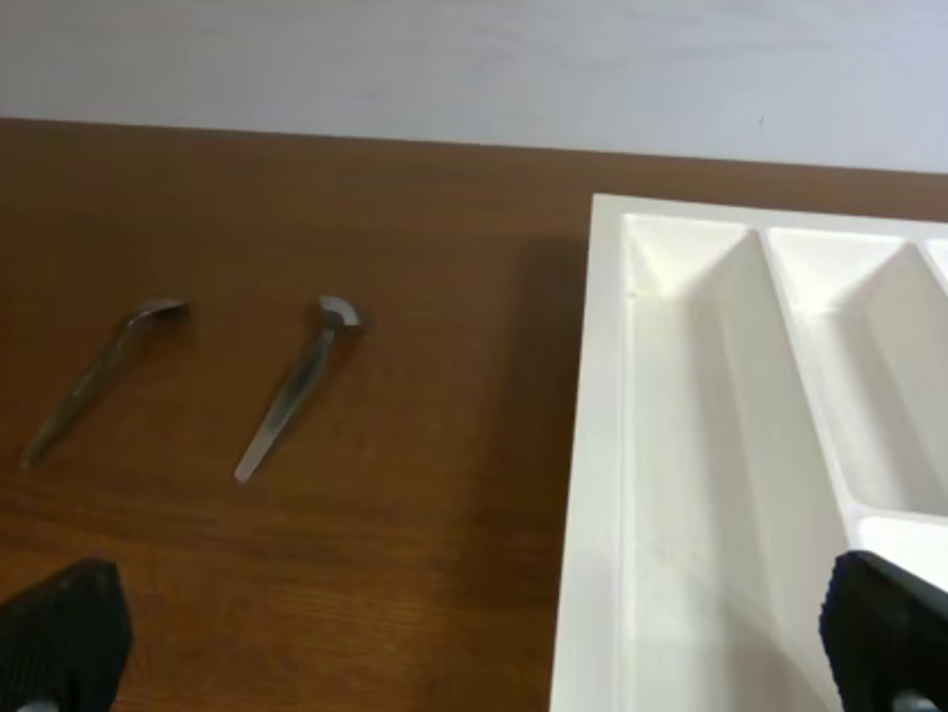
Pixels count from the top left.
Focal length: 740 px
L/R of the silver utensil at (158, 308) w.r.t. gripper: Left
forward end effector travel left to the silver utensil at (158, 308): 31 cm
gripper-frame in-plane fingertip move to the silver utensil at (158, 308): Left 18 cm, down 10 cm
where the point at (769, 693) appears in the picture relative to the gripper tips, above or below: Below
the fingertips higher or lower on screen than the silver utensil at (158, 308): Lower
